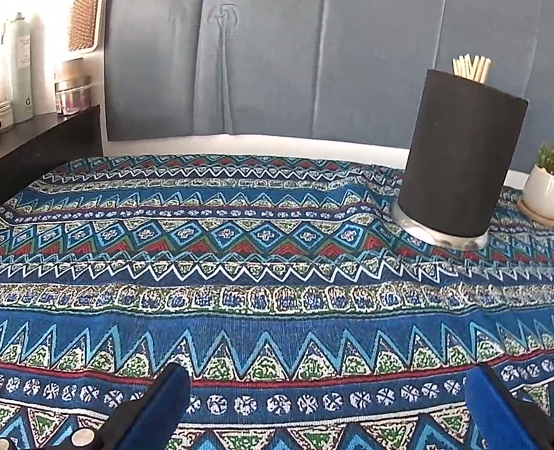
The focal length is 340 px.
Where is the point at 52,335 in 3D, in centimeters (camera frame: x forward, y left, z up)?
(18.1, 15.1, -6.5)

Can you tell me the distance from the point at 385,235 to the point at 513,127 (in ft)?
0.550

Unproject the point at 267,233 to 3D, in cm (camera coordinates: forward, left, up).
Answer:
(30.5, 0.9, -0.8)

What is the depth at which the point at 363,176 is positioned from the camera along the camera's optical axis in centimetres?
43.3

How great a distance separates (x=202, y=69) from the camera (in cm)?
53.0

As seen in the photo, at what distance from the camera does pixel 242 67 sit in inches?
20.81

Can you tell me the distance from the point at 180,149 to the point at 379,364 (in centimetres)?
52.6

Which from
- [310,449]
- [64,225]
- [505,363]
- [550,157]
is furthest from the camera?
[550,157]

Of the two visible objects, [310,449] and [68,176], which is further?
[68,176]

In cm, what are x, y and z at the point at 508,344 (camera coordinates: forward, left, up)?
(19.0, -16.3, -8.1)

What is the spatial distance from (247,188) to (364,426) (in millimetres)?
296

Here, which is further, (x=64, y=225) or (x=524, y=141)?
(x=524, y=141)

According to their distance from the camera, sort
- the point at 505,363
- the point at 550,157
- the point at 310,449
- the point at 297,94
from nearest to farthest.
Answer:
the point at 310,449 < the point at 505,363 < the point at 550,157 < the point at 297,94

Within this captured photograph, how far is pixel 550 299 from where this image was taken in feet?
0.776

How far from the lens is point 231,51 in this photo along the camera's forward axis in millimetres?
515

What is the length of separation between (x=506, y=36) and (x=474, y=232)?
0.457 metres

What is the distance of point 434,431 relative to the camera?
0.452ft

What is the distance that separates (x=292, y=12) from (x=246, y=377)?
53.0 centimetres

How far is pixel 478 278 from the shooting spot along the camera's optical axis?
25.6 centimetres

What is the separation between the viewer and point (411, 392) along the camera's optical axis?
162 mm

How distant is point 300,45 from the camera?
508 mm

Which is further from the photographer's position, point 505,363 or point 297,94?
point 297,94

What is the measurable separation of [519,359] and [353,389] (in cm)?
12.5
